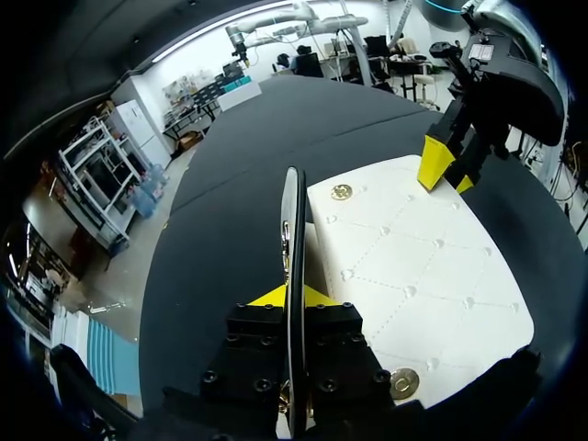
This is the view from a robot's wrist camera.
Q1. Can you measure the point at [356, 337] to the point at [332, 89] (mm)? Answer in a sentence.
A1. Measured point to point, the point at [356, 337] and the point at [332, 89] are 855 millimeters apart.

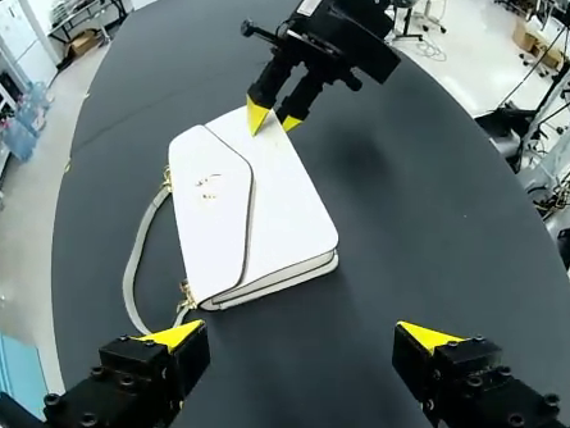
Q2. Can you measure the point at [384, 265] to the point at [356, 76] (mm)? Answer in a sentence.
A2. Measured point to point, the point at [384, 265] and the point at [356, 76] are 321 millimeters apart.

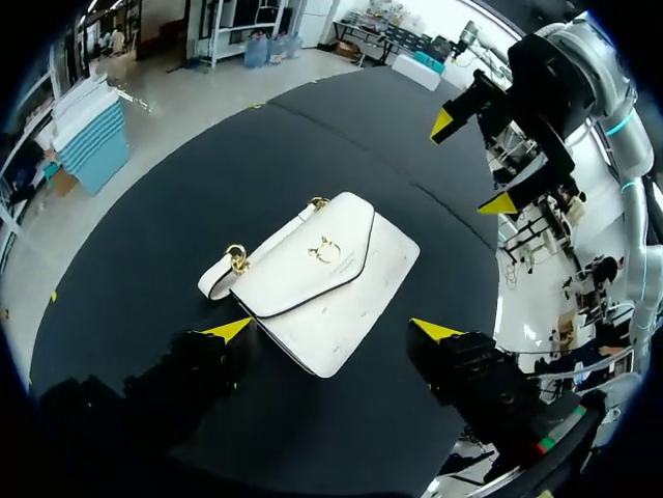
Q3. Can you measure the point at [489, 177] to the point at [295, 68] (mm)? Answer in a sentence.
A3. Measured point to point, the point at [489, 177] and the point at [295, 68] are 3214 millimeters apart.

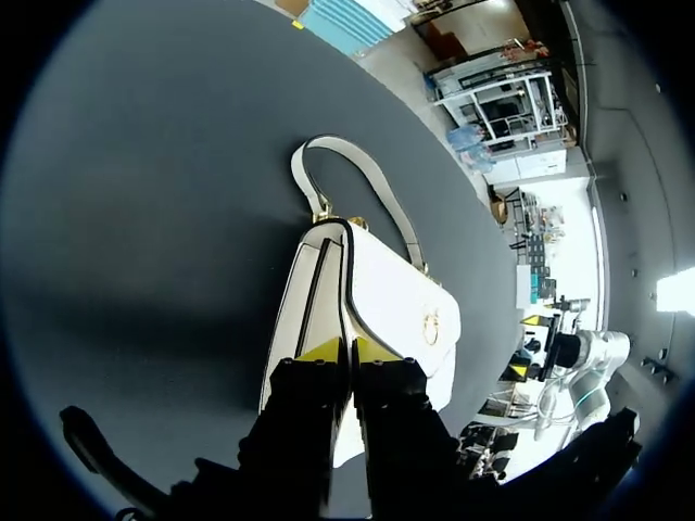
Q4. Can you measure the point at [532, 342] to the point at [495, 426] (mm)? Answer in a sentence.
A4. Measured point to point, the point at [532, 342] and the point at [495, 426] are 3613 millimeters apart.

